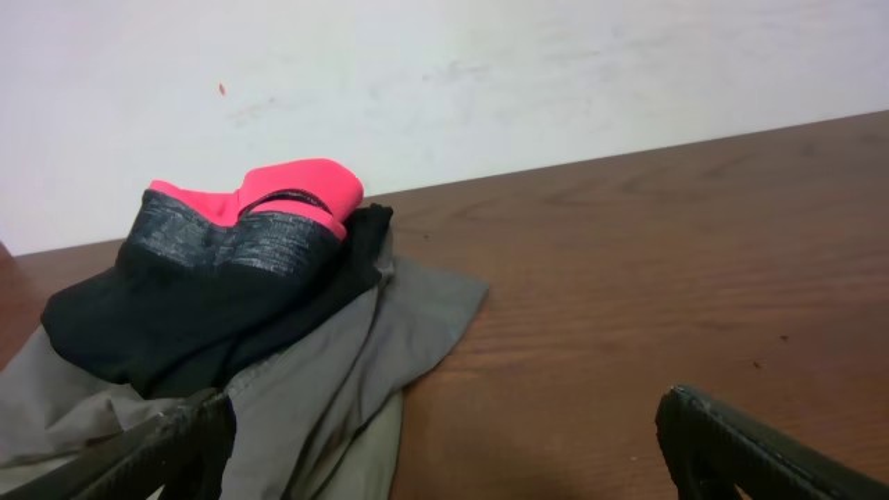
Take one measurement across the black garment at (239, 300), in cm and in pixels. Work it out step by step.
Actual size ≈ 15.0 cm
Opposite edges: (66, 288), (340, 307)
Size in the image = √((340 − 66)² + (307 − 288)²) = 275 px
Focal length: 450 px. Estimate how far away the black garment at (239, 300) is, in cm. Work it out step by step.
Distance from the camera = focal length × actual size ÷ size in the image = 450 × 15.0 ÷ 275 = 24.5 cm
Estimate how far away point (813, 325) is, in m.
0.322
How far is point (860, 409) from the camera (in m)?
0.264
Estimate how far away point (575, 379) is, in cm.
31.0
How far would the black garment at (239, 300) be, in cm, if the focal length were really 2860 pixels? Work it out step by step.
Distance from the camera = focal length × actual size ÷ size in the image = 2860 × 15.0 ÷ 275 = 156.0 cm
